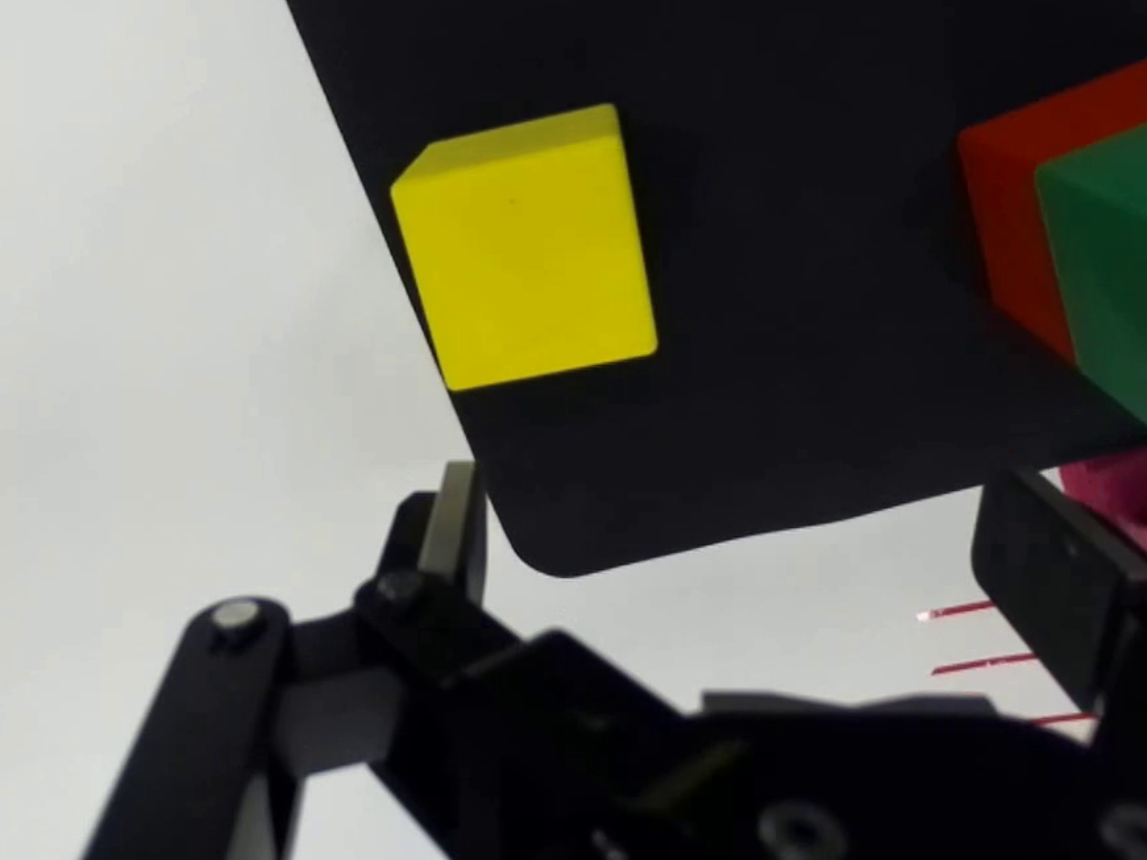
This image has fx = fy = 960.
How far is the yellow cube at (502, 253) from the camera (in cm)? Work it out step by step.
Physical span ≈ 4.9 cm
Edge pixels: (414, 272), (636, 227)
Span in the image = sqrt((636 - 414)^2 + (272 - 227)^2) = 227 px
Distance from the camera = focal length * physical span / span in the image = 960 * 4.9 / 227 = 20.7 cm
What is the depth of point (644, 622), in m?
0.314
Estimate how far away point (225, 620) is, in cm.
10.8
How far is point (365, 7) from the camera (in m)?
0.236
